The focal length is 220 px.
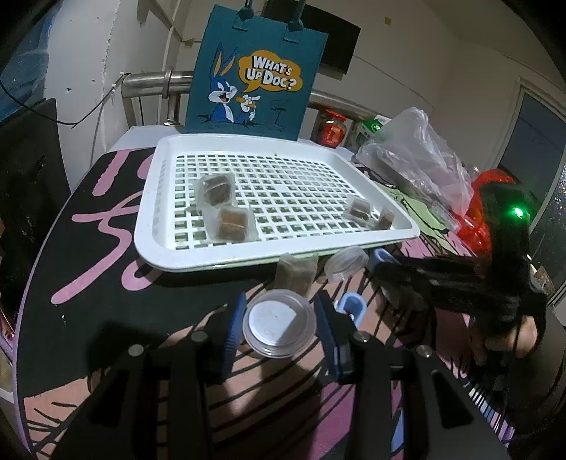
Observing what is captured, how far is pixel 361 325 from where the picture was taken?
164 mm

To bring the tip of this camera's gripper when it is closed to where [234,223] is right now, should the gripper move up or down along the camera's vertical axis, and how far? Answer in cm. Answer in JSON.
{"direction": "up", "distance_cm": 4.8}

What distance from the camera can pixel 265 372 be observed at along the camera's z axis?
12.0 cm

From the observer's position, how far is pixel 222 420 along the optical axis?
0.293ft

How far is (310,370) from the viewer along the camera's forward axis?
0.419ft

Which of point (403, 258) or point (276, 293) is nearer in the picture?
point (276, 293)

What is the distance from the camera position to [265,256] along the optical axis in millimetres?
145

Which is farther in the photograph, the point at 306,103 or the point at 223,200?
the point at 306,103

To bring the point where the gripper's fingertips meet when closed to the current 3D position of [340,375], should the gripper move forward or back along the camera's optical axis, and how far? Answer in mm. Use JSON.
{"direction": "back", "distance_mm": 68}

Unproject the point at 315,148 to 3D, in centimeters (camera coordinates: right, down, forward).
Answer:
(6.8, -17.3, 38.7)

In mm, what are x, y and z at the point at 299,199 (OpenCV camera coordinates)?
(23, -49, 265)

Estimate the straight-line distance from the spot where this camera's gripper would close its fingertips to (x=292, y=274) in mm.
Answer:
21

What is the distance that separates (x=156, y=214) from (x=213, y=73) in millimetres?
348

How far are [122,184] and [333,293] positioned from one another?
276 mm

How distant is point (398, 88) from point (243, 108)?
209.0 cm

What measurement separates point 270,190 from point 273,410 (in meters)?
0.229

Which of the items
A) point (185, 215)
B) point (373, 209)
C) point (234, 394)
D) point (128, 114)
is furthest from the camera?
point (128, 114)

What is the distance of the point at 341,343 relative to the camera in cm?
7.4

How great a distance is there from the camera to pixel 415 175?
0.428m

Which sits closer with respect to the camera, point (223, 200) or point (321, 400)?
point (321, 400)

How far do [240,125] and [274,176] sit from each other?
0.691 ft

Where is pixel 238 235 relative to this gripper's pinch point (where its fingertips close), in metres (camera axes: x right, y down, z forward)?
(-0.034, -0.038, 0.044)

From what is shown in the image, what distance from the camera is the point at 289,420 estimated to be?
0.321 feet

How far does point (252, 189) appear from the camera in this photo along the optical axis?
25.7cm

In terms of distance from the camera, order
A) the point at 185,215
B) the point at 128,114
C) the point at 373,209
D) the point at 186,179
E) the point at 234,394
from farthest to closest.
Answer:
the point at 128,114, the point at 373,209, the point at 186,179, the point at 185,215, the point at 234,394

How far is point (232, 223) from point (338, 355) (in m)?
0.131

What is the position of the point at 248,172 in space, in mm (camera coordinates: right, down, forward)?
(-44, -92, 287)
